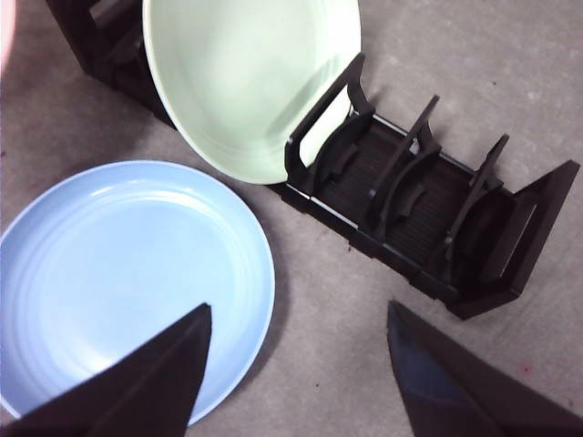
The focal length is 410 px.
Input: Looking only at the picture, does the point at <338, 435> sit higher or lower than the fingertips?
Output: Lower
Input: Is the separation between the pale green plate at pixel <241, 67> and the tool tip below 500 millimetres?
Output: Yep
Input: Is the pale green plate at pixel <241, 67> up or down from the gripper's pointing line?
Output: Up
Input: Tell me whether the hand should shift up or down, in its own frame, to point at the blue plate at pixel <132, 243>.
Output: Down
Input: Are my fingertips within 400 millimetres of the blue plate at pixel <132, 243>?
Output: Yep
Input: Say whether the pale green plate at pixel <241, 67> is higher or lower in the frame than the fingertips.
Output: Higher
